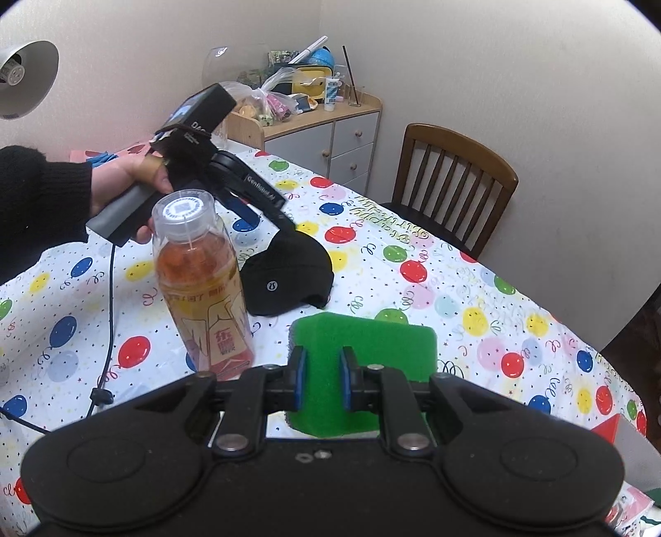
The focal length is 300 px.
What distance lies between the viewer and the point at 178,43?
24.13 inches

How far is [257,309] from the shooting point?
0.356 m

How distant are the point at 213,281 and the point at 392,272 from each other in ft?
0.926

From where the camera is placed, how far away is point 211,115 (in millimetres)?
248

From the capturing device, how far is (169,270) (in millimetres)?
193

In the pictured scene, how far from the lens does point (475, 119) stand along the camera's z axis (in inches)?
33.53

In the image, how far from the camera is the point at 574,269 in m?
0.861

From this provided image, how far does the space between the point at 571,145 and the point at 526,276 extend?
1.800 feet

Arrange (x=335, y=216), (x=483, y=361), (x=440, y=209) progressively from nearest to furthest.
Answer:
(x=483, y=361)
(x=335, y=216)
(x=440, y=209)

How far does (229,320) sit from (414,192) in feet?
3.501

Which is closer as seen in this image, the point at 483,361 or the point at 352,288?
the point at 483,361

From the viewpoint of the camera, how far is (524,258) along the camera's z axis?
39.29 inches

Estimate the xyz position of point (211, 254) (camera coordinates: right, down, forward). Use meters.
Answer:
(-0.077, -0.019, 0.200)

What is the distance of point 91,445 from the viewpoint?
0.043 metres

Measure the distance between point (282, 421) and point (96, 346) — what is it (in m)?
0.249

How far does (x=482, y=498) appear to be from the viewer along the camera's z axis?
3.6 cm

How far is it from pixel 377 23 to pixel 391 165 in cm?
59.7

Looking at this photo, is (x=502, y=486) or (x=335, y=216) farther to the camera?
(x=335, y=216)

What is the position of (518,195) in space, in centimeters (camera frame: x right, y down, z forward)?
(68.3, -30.4, 89.6)

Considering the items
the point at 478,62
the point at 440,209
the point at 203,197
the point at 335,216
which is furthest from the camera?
the point at 440,209

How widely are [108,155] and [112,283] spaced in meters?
0.554

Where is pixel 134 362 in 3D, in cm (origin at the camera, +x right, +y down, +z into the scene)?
(-21.3, 9.1, 29.1)

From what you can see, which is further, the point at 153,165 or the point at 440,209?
the point at 440,209
